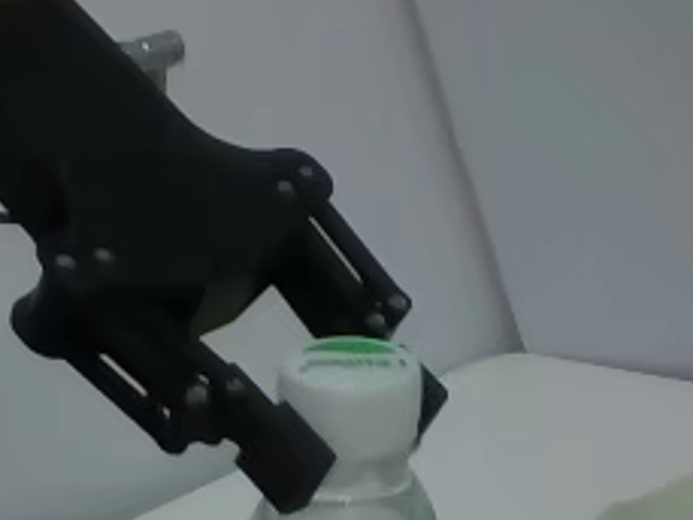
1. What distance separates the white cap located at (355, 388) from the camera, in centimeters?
Roughly 40.3 cm from the viewpoint.
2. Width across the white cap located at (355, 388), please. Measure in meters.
Somewhere near 0.031 m.
